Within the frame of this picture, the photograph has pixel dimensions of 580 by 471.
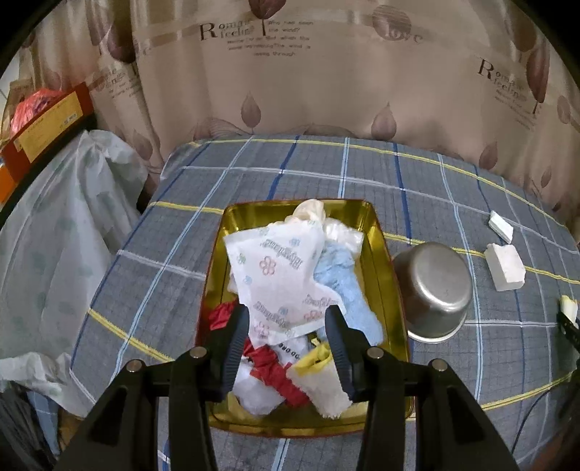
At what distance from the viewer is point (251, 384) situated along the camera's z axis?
16.1 centimetres

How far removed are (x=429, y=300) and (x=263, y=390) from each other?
6.83 inches

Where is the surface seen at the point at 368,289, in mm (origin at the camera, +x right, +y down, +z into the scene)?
(90, 44, 229)

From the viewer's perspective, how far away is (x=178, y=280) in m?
0.255

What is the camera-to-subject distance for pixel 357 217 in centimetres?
26.2

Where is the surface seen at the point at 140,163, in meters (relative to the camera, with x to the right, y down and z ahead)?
(-0.499, -0.294, 0.601)

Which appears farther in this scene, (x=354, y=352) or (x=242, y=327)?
(x=242, y=327)

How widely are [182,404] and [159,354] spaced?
0.198 m

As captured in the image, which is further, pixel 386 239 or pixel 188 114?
pixel 188 114

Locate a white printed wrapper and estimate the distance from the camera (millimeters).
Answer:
[275,275], 171 millimeters

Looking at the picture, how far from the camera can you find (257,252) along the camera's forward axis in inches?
6.93

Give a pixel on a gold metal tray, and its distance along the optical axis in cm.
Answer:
[384,261], 20.9 cm

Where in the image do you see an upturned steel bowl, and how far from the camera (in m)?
(431, 286), 0.186 m

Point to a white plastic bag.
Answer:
(61, 232)

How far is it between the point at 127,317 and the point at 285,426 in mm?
227

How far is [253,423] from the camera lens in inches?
6.19

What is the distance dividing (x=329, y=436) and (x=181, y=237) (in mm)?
298

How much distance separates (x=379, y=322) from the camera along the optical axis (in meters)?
0.186

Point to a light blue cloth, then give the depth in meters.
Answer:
(344,283), 0.201 meters

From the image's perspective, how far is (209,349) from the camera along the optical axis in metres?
0.079

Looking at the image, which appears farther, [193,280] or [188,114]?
[188,114]

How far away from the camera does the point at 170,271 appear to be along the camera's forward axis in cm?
26.3
